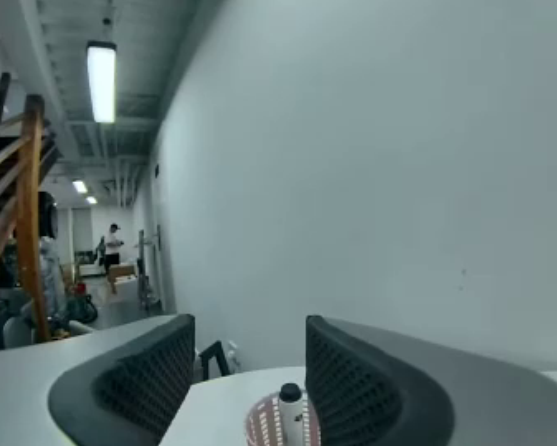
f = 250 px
**Looking at this photo, what's the depth of the spot at (38, 311)? In m, please. Tell me briefly.**
It's about 1.59 m away.

**Under 0.8 m from the camera, the spot at (218, 189)? Reply YES or NO.**
NO.

**Of the spot at (33, 273) and the spot at (124, 121), which one is farther from the camera? Tell me briefly.**
Farther: the spot at (124, 121)

**Range to the spot at (204, 317)? In m, please. Tell me briefly.**
The depth is 1.60 m.

**Give me the direct distance from the spot at (218, 189) to the spot at (195, 88). In m, please. Tell me briefly.**
Somewhere around 0.76 m.

**What distance separates the spot at (427, 248) from the camera? In m, please. Tell me briefly.**
I'd estimate 0.42 m.

**How far from the camera would you say the spot at (195, 88) is? In m, please. Tell me briefly.**
Roughly 1.39 m.

